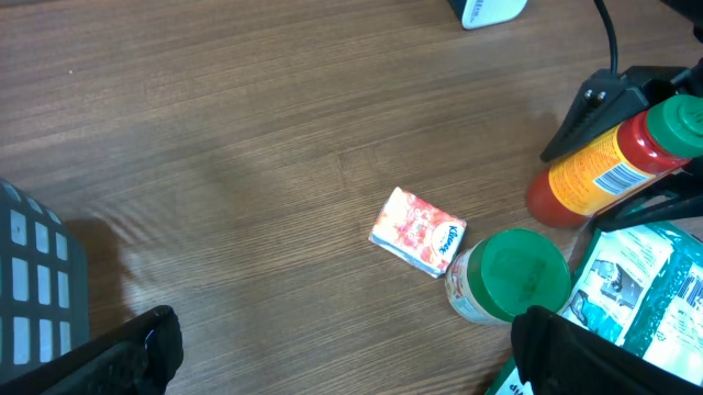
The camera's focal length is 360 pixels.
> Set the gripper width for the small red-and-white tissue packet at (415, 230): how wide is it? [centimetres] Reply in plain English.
The small red-and-white tissue packet at (415, 230) is approximately 7.4cm in width.
